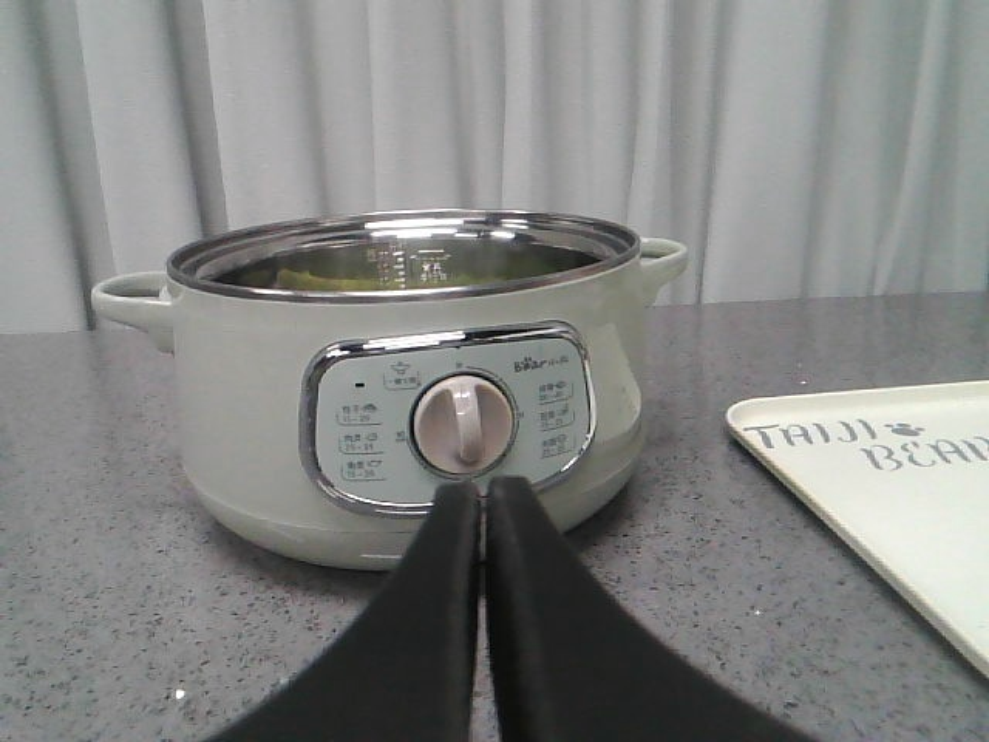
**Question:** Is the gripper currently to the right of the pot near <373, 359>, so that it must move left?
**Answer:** yep

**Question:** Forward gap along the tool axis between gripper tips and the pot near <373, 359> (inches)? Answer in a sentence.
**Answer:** Ignoring sideways offset, the pot near <373, 359> is ahead of the fingertips along the gripper's pointing direction by 6.5 inches.

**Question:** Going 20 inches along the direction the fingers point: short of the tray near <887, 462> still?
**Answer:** nope

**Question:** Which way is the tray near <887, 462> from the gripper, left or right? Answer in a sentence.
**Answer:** From the hand's current position, the tray near <887, 462> is to the right.

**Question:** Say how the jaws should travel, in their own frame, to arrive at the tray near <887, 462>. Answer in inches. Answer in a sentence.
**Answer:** The TCP reaches the tray near <887, 462> after a tool-frame translation of 9.1 inches right, 5.8 inches down and 10.4 inches forward.

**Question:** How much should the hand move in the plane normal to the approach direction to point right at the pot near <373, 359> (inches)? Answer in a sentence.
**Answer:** To line the gripper up with the pot near <373, 359> in its own frame, it should move 1.4 inches left and 1.6 inches down.

